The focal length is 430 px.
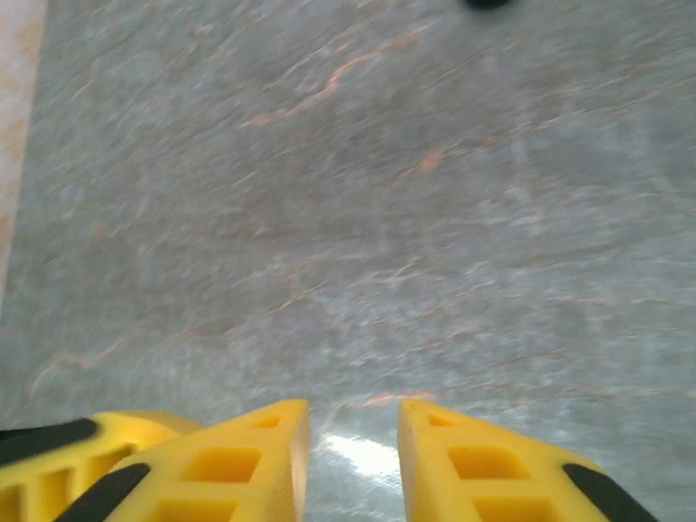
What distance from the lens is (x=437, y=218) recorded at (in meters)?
0.306

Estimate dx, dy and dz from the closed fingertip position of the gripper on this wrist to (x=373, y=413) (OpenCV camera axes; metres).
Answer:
(0.015, 0.081, 0.223)

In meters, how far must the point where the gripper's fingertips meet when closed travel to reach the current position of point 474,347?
0.213

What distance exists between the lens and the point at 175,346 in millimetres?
407

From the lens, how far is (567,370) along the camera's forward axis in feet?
0.863

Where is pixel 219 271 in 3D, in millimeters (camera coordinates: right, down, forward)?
(-123, 13, 391)

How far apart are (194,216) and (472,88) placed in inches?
10.77

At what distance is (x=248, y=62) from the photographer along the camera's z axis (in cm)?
39.4

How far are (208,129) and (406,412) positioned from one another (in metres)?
0.391

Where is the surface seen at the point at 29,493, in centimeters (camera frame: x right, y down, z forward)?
(-7.6, 5.6, 10.0)

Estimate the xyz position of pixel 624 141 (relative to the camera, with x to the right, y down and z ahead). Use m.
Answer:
(0.167, -0.071, 0.259)

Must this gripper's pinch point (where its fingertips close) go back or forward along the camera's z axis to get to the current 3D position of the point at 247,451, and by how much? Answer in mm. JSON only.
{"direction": "back", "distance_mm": 24}

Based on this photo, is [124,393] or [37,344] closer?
[124,393]

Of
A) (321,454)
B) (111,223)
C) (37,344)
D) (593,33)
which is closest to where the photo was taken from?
(593,33)

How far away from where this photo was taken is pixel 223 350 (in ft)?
1.252

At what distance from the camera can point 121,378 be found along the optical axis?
0.438 metres

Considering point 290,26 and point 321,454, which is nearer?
point 321,454

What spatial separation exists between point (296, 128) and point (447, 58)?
135 mm

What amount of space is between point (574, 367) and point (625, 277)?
0.062 m

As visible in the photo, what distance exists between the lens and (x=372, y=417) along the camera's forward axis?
12.45 inches

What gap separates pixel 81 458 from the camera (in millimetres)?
105

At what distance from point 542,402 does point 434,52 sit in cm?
25.7

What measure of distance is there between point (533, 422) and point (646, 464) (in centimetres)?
6.2

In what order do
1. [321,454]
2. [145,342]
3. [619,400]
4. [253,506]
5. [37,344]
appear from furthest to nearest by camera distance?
1. [37,344]
2. [145,342]
3. [321,454]
4. [619,400]
5. [253,506]

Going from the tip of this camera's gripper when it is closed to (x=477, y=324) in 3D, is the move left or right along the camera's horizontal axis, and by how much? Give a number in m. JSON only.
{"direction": "right", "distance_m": 0.085}

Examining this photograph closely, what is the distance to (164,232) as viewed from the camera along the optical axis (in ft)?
1.395

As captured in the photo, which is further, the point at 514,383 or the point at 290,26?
the point at 290,26
